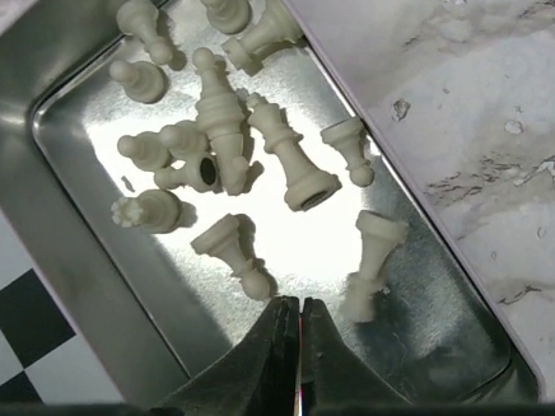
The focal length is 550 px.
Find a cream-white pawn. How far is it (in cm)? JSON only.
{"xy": [217, 243], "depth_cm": 20.8}
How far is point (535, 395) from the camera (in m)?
0.195
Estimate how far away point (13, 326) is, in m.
0.217
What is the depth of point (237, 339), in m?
0.219
